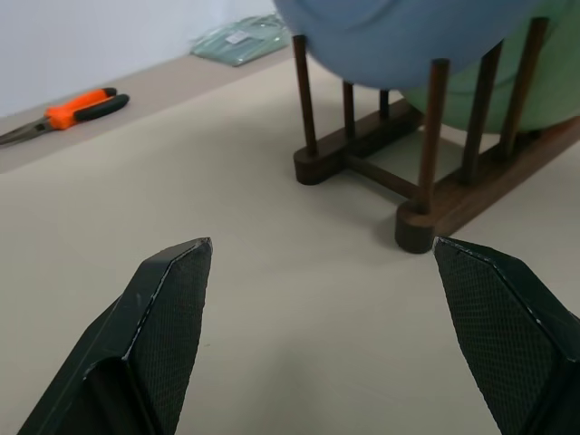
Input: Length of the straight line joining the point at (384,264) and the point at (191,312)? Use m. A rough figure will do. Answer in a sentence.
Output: From the point at (384,264) to the point at (191,312) it is 0.13 meters.
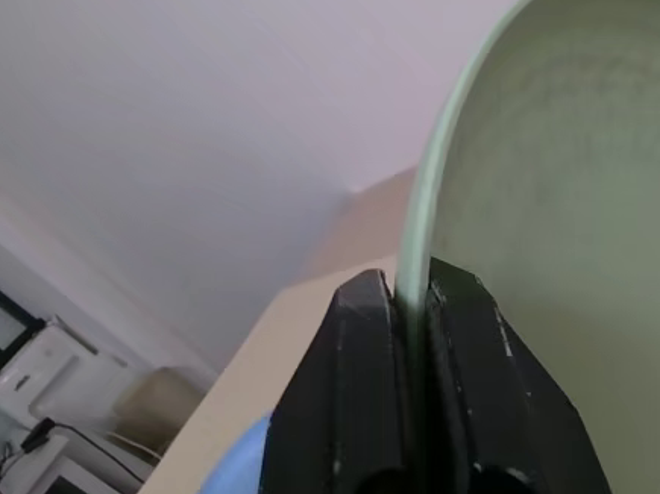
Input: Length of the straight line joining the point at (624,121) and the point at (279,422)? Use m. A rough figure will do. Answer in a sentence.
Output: From the point at (624,121) to the point at (279,422) it is 0.13 meters.
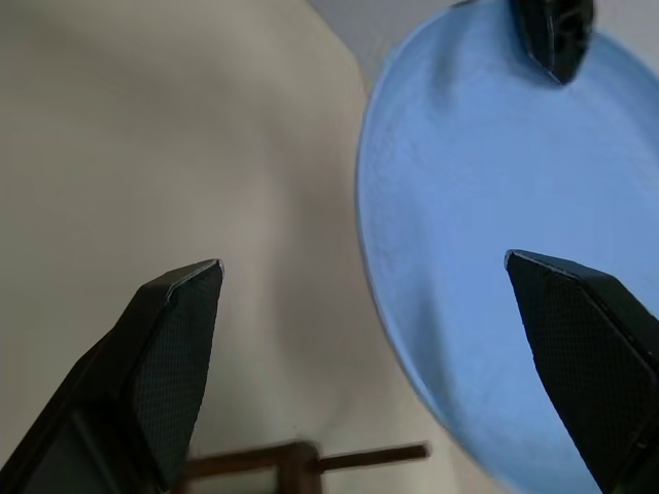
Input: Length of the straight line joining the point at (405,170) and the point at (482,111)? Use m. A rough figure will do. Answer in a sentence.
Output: From the point at (405,170) to the point at (482,111) it is 0.06 meters.
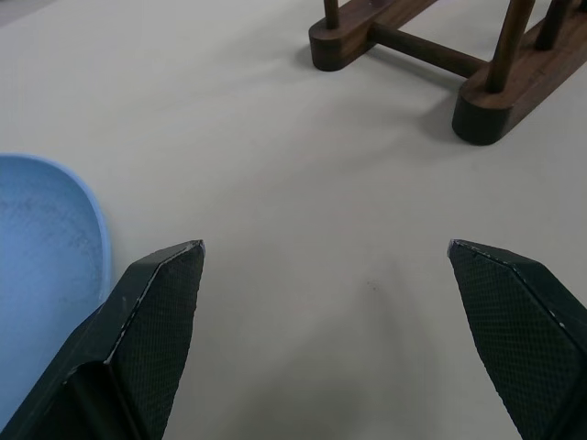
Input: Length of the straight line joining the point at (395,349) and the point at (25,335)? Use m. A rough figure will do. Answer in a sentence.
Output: From the point at (395,349) to the point at (25,335) it is 0.14 meters.
